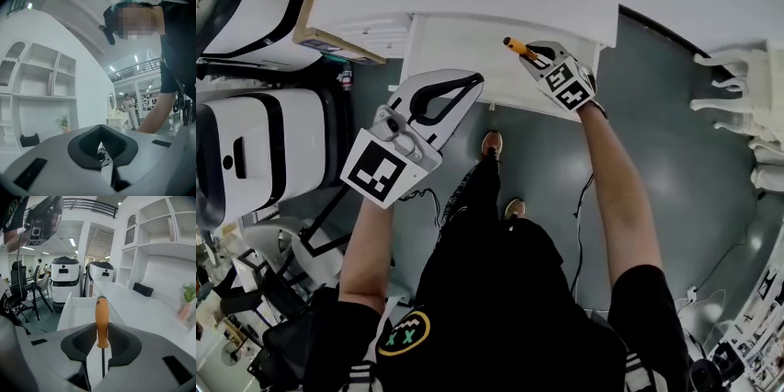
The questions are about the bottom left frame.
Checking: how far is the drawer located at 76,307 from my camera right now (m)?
0.433 m
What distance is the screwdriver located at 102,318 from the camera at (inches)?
4.2 in
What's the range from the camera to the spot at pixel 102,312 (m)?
0.107 m
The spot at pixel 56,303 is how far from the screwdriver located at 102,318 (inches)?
50.8 in
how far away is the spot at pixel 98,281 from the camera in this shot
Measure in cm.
76.6 cm
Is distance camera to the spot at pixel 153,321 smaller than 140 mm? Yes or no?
no
